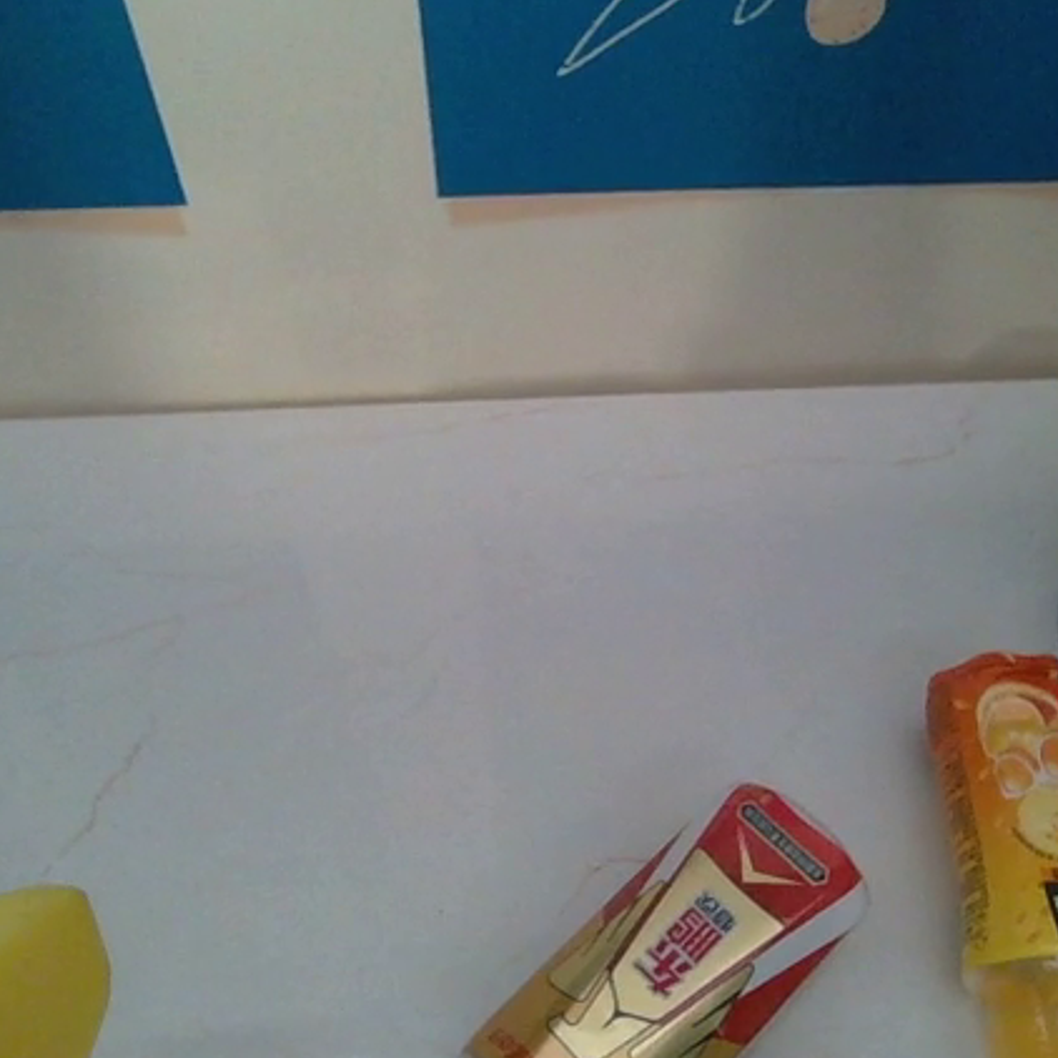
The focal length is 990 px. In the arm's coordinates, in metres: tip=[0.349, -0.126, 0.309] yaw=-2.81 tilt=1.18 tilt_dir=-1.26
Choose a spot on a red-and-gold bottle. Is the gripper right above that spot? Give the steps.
Red-and-gold bottle: at (675, 971)
Where the gripper would land: below the picture
Gap right in the picture ≈ 0.036 m
Gap up in the picture ≈ 0.077 m
Picture right, in the arm's axes = (cos(yaw), sin(yaw)) = (cos(-2.81), sin(-2.81)) = (-0.946, -0.326)
Picture up, in the arm's axes = (-sin(yaw), cos(yaw)) = (0.326, -0.946)
Move = gap right × picture right + gap up × picture up = 0.036 × (-0.946, -0.326) + 0.077 × (0.326, -0.946) = (-0.009, -0.085) m
Target = tip + move = (0.349, -0.126) + (-0.009, -0.085) = (0.340, -0.211) m
Length of the move = √((-0.009)² + (-0.085)²) = 0.085 m
Lined up (within 0.02 m)? 0.085 ≥ 0.02, so no
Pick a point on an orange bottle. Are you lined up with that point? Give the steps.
Orange bottle: at (1019, 808)
Where the gripper would land: below the picture
Gap right in the picture ≈ 0.167 m
Gap up in the picture ≈ 0.137 m
Picture right, in the arm's axes = (cos(yaw), sin(yaw)) = (cos(-2.81), sin(-2.81)) = (-0.946, -0.326)
Picture up, in the arm's axes = (-sin(yaw), cos(yaw)) = (0.326, -0.946)
Move = gap right × picture right + gap up × picture up = 0.167 × (-0.946, -0.326) + 0.137 × (0.326, -0.946) = (-0.113, -0.184) m
Target = tip + move = (0.349, -0.126) + (-0.113, -0.184) = (0.236, -0.310) m
Length of the move = √((-0.113)² + (-0.184)²) = 0.216 m
Lined up (within 0.02 m)? 0.216 ≥ 0.02, so no
